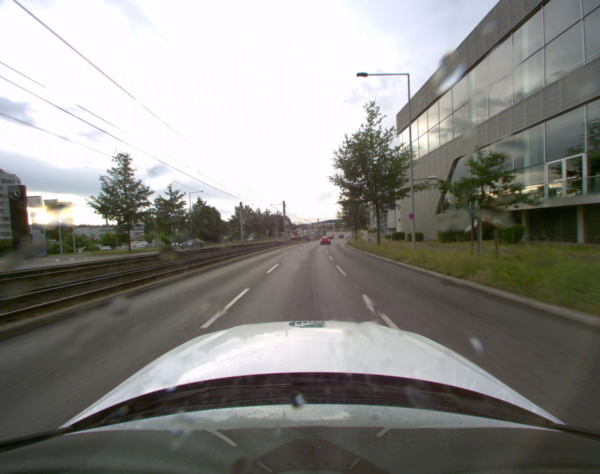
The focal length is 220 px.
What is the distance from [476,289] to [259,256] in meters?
14.0

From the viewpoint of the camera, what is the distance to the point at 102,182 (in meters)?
30.0

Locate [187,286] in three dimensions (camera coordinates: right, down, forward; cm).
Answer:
(-371, 159, 715)

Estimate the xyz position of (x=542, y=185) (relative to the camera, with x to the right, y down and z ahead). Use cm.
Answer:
(1566, -328, 1474)

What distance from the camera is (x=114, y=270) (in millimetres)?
10261

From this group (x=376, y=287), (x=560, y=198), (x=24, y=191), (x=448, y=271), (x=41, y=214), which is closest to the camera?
(x=376, y=287)

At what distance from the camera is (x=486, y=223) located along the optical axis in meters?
20.1

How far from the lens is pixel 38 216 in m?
30.1

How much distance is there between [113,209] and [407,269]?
33.5 meters

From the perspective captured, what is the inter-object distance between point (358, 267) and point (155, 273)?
966 centimetres

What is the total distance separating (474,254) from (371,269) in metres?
3.90

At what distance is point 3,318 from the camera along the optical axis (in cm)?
458

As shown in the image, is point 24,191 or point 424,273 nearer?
point 424,273

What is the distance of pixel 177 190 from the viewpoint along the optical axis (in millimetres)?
41137

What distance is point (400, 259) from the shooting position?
12213mm

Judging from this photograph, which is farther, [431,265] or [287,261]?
[287,261]

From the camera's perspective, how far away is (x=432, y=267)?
353 inches

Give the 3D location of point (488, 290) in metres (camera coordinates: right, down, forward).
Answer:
(4.83, 1.41, 5.88)

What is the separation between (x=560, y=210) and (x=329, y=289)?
21.6 m

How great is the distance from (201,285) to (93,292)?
2.87 meters

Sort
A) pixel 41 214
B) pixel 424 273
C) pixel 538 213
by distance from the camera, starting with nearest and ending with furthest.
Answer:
pixel 424 273 → pixel 538 213 → pixel 41 214

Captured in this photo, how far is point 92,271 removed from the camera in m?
9.87

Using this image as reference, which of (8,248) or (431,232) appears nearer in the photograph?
(431,232)
